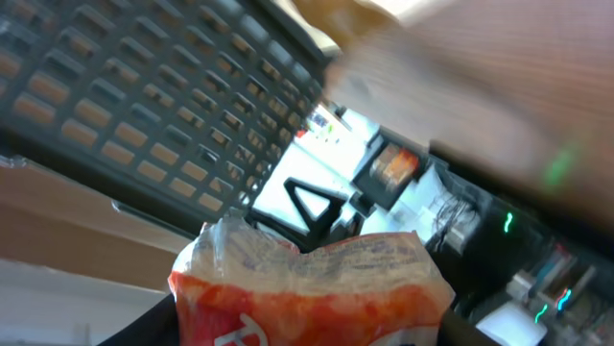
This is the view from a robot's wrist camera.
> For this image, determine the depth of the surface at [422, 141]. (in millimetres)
About 456 mm.
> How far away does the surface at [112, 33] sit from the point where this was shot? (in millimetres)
About 270 mm.
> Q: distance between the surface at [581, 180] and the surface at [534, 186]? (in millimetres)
About 77 mm.
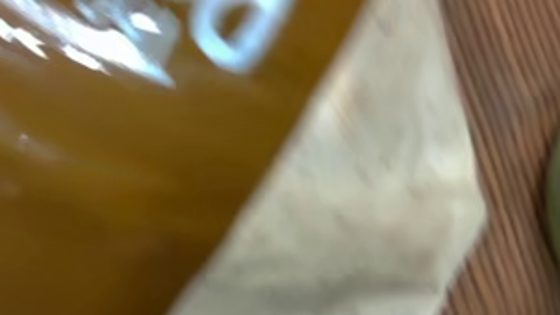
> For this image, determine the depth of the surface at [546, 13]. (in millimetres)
About 137 mm.
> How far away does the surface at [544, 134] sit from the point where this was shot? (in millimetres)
About 138 mm.
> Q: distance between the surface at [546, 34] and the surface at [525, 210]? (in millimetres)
About 40 mm.
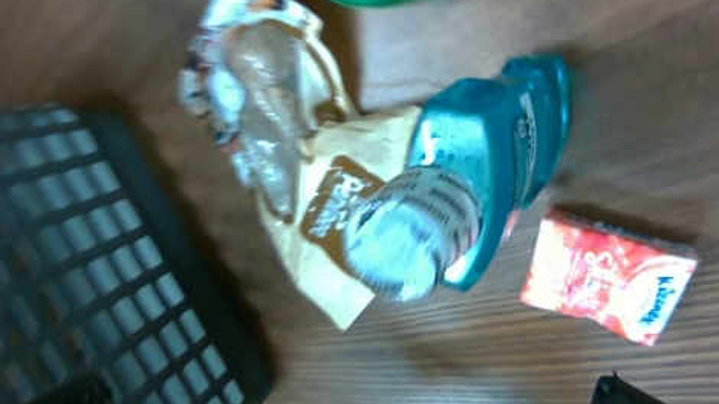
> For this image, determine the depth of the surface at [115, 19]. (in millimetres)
About 412 mm.
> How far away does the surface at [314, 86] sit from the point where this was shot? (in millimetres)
About 315 mm.
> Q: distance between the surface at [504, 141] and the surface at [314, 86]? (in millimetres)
About 175 mm.
